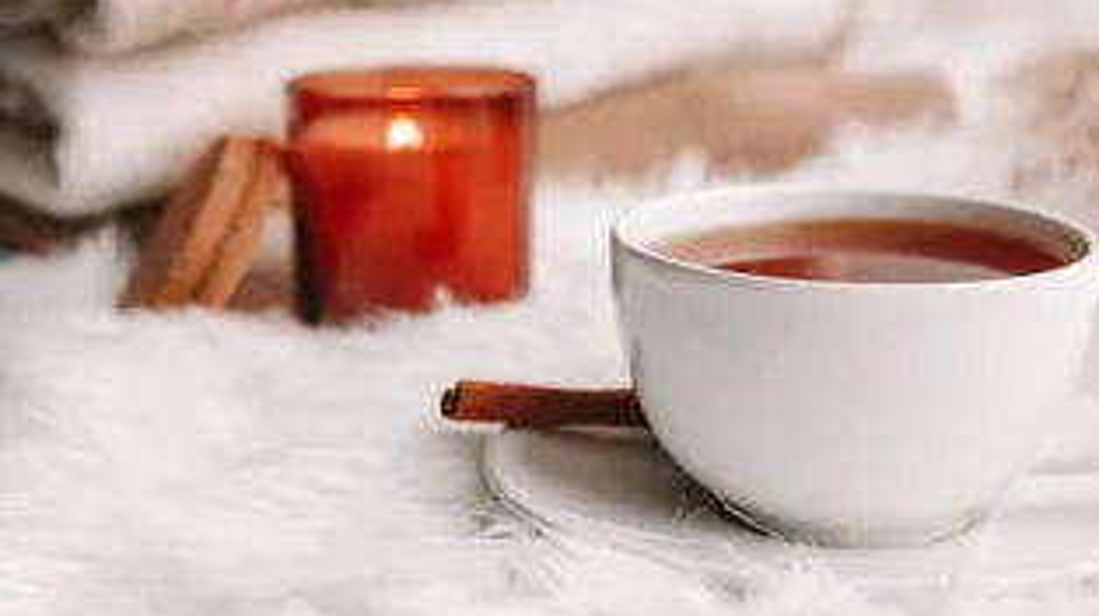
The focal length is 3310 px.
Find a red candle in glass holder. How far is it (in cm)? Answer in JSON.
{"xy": [411, 187], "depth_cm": 88.3}
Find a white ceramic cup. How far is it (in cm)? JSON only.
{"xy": [880, 362], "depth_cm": 65.0}
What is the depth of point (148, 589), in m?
0.659
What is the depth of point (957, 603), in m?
0.633
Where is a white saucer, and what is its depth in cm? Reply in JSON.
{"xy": [988, 554], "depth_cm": 65.3}
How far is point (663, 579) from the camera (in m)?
0.645
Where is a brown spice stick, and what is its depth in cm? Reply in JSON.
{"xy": [540, 404], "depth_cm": 71.3}
